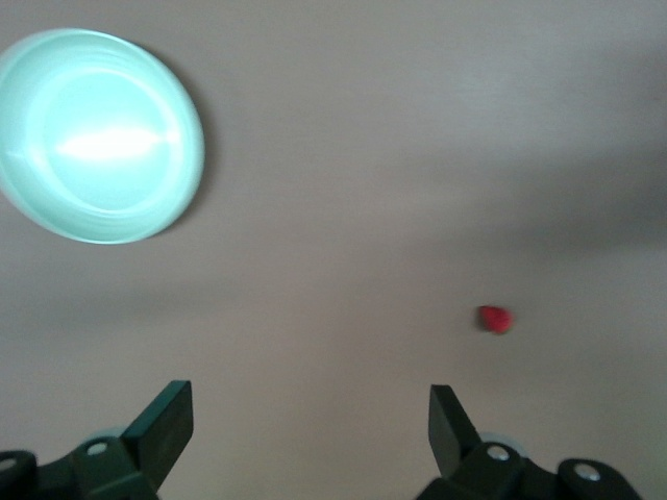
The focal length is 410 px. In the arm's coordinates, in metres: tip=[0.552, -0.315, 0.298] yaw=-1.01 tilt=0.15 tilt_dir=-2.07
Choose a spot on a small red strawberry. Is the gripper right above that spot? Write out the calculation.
Small red strawberry: at (496, 320)
Spot straight below the gripper: (307, 252)
Gap right in the image ≈ 0.219 m
Gap up in the image ≈ -0.088 m
Image right, in the arm's axes = (cos(yaw), sin(yaw)) = (cos(-1.01), sin(-1.01)) = (0.532, -0.847)
Image up, in the arm's axes = (-sin(yaw), cos(yaw)) = (0.847, 0.532)
Move = gap right * image right + gap up * image up = 0.219 * (0.532, -0.847) + (-0.088) * (0.847, 0.532) = (0.042, -0.232) m
New position = tip + move = (0.552, -0.315) + (0.042, -0.232) = (0.594, -0.547) m
Length of the move = sqrt(0.042^2 + (-0.232)^2) = 0.236 m
Lined up (within 0.02 m)? 0.236 >= 0.02, so no
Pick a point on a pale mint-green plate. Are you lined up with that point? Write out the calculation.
Pale mint-green plate: at (102, 140)
Spot straight below the gripper: (307, 252)
Gap right in the image ≈ -0.202 m
Gap up in the image ≈ 0.126 m
Image right, in the arm's axes = (cos(yaw), sin(yaw)) = (cos(-1.01), sin(-1.01)) = (0.532, -0.847)
Image up, in the arm's axes = (-sin(yaw), cos(yaw)) = (0.847, 0.532)
Move = gap right * image right + gap up * image up = -0.202 * (0.532, -0.847) + 0.126 * (0.847, 0.532) = (-0.001, 0.238) m
New position = tip + move = (0.552, -0.315) + (-0.001, 0.238) = (0.551, -0.077) m
Length of the move = sqrt((-0.001)^2 + 0.238^2) = 0.238 m
Lined up (within 0.02 m)? 0.238 >= 0.02, so no
